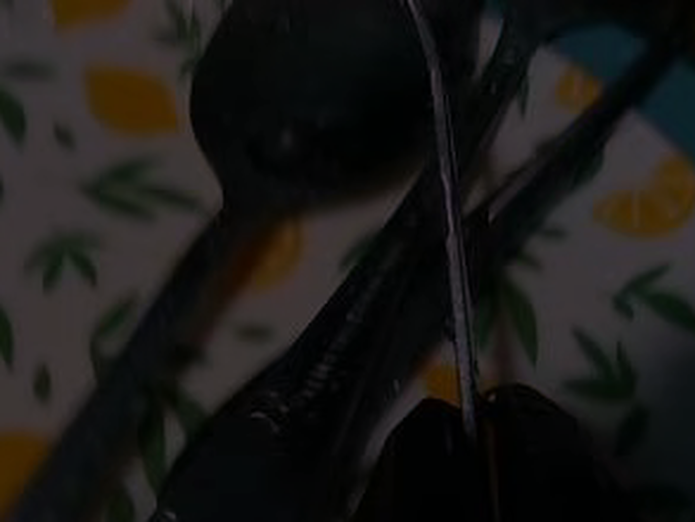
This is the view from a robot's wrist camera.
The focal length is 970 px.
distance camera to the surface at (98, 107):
16.5 centimetres.
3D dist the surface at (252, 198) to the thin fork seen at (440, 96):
3.3 centimetres.
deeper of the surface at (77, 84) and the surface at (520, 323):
The surface at (77, 84).
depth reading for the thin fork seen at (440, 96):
14.9 centimetres.
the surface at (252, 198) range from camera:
14.9 centimetres.
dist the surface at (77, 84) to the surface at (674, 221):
10.2 centimetres.
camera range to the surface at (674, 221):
14.3 centimetres.
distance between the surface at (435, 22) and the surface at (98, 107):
5.8 centimetres.
